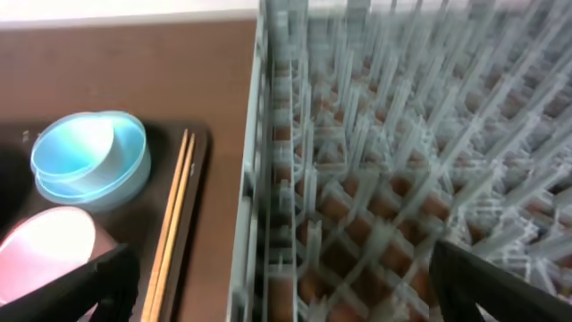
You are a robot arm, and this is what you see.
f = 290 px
To line the gripper up with the dishwasher rack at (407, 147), it needs to move 125 millimetres right.
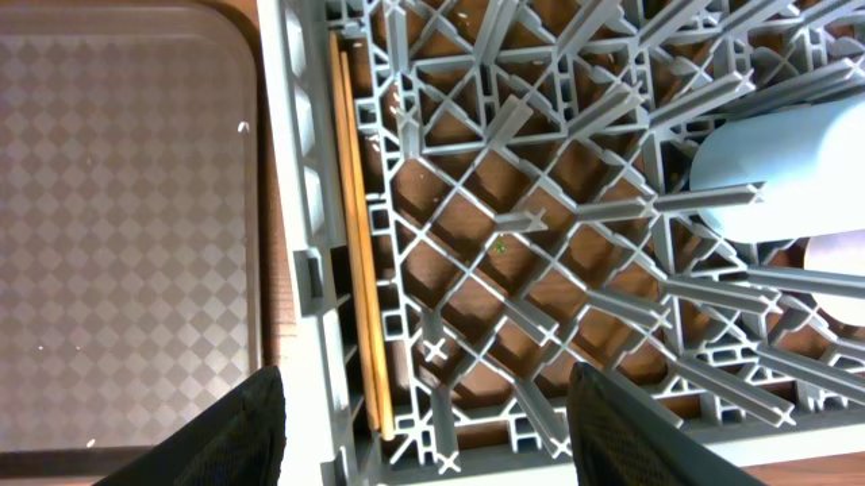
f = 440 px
To line the gripper up with the brown serving tray at (130, 344), it needs to move 196 millimetres left.
